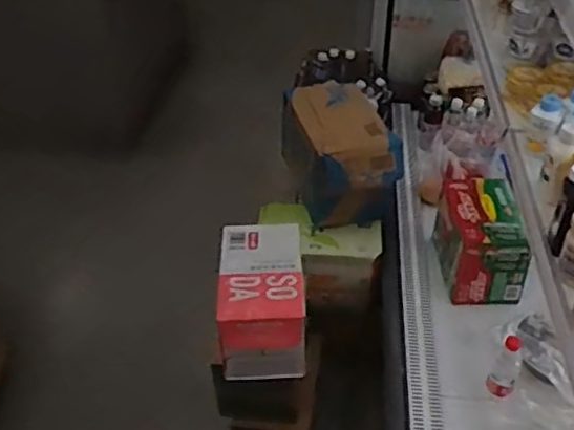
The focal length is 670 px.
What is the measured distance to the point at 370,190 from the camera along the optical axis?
1681 millimetres

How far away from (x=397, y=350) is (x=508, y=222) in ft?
1.337

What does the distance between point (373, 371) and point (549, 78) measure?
897mm

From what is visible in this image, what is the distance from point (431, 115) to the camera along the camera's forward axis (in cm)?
202.3

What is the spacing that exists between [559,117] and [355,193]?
1.827 feet

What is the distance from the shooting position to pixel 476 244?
58.96 inches

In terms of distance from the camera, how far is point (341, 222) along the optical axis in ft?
5.745

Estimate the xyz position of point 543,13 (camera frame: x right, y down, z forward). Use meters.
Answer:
(0.556, -0.439, 1.425)

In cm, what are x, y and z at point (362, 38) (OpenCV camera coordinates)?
(26.8, -62.6, 235.4)

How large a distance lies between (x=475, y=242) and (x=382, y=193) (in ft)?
0.971

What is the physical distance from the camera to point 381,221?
5.674 ft

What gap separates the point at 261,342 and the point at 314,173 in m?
0.527

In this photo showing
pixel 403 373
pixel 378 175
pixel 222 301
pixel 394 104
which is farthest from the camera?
pixel 394 104

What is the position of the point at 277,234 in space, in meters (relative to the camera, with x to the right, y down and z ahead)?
(-0.021, 0.044, 1.507)

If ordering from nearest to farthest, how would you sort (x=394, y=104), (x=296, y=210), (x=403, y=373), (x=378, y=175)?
(x=403, y=373)
(x=378, y=175)
(x=296, y=210)
(x=394, y=104)

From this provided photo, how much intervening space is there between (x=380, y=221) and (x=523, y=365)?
0.539m

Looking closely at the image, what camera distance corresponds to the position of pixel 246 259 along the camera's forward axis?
1471 mm

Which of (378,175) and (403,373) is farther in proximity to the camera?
(378,175)

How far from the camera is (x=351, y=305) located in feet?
5.840

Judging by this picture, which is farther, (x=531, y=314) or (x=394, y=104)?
(x=394, y=104)

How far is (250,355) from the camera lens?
4.587 ft

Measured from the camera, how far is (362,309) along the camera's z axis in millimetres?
1781

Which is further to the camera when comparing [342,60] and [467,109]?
[342,60]
